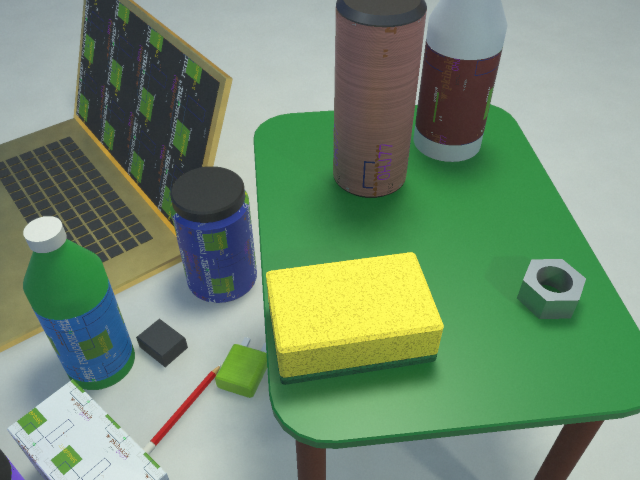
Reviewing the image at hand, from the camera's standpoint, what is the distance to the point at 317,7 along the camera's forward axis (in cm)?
121.8

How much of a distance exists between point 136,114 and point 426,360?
1.870ft

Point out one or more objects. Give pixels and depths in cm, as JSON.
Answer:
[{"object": "can", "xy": [375, 92], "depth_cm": 37.3}, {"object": "pencil", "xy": [180, 411], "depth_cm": 58.8}]

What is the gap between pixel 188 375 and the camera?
0.625 meters

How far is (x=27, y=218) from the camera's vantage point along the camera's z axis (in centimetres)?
77.0

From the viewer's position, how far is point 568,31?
1.145m

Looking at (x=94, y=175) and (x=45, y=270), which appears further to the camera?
(x=94, y=175)

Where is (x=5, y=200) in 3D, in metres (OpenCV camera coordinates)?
(-0.404, -0.051, 0.796)

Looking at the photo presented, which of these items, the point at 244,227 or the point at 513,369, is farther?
the point at 244,227

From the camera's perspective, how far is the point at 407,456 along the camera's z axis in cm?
56.4

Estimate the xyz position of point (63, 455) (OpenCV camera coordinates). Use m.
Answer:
(-0.200, 0.168, 0.484)

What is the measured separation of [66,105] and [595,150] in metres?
0.803

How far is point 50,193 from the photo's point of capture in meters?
0.804

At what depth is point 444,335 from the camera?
35.3 centimetres

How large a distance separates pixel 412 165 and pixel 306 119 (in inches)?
3.96

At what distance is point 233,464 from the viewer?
0.559m

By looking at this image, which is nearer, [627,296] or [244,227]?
[244,227]

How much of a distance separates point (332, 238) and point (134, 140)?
471mm
